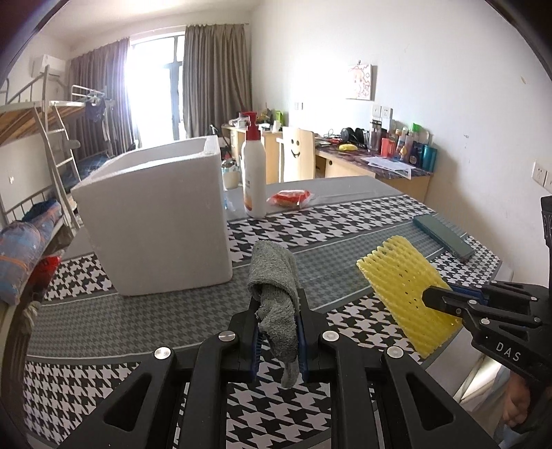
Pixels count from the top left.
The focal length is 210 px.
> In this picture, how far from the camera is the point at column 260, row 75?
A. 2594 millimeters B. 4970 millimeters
A
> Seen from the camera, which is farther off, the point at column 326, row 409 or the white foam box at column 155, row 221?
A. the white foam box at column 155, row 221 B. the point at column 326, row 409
A
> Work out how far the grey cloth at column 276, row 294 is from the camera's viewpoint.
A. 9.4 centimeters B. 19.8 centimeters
A
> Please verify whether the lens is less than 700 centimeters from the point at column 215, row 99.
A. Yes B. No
A
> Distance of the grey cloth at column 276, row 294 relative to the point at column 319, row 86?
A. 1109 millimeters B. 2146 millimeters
B
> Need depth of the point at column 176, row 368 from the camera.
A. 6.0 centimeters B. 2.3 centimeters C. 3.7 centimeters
A
